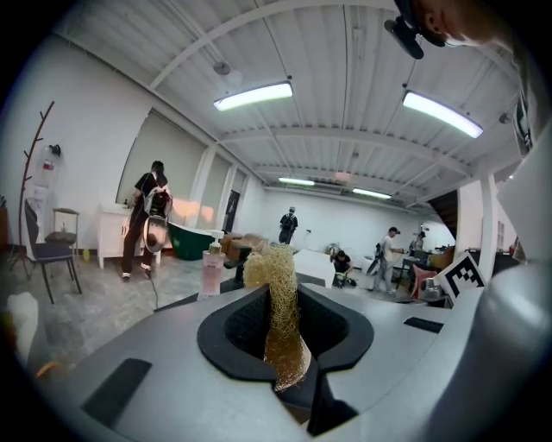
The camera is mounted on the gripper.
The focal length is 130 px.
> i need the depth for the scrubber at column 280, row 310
Approximately 0.08m.
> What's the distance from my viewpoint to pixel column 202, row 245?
Its depth is about 2.47m.
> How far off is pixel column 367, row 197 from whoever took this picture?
Depth: 4.35m.
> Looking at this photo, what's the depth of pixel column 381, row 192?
Looks like 3.56m.
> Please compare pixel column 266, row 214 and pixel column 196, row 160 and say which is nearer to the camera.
Pixel column 196, row 160, it seems.
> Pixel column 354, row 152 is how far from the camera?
It's roughly 2.54m from the lens.
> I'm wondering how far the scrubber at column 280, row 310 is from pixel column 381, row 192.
Close to 4.85m.
